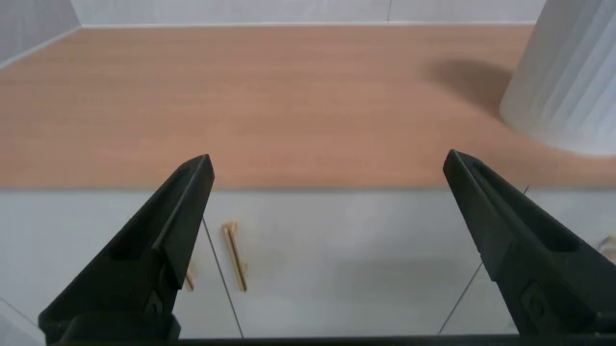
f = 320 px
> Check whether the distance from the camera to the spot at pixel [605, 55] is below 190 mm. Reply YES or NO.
NO
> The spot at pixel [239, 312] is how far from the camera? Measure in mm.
Maybe 542 mm.
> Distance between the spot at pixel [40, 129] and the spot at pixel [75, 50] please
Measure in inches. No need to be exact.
About 13 in apart.
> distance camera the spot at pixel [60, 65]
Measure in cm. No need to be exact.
I'd estimate 54 cm.
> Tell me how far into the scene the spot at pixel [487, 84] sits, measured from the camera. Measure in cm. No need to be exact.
Roughly 49 cm.
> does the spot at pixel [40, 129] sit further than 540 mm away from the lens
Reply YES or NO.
NO
